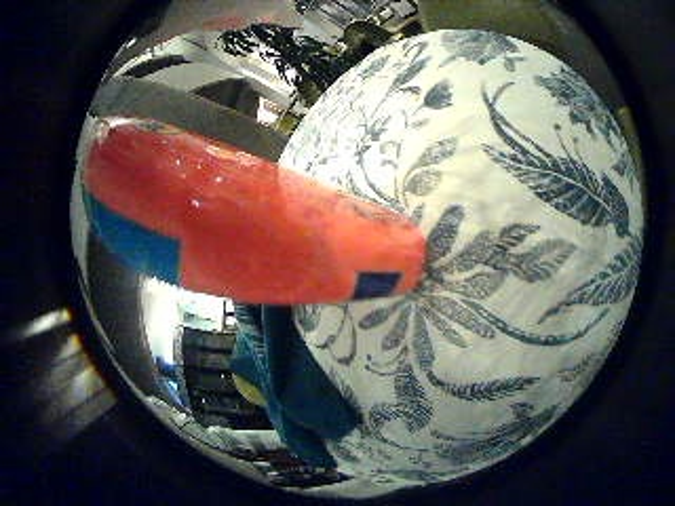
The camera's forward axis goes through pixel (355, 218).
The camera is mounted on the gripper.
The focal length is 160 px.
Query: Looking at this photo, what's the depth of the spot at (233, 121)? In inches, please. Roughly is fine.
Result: 44
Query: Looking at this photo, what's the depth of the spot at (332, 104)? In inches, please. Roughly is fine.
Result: 12
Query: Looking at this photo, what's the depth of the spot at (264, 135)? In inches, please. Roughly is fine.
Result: 52
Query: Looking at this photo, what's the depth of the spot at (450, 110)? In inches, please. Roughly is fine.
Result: 4
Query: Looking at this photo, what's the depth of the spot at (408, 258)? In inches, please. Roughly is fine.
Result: 3
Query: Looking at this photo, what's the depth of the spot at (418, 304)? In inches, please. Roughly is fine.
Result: 3
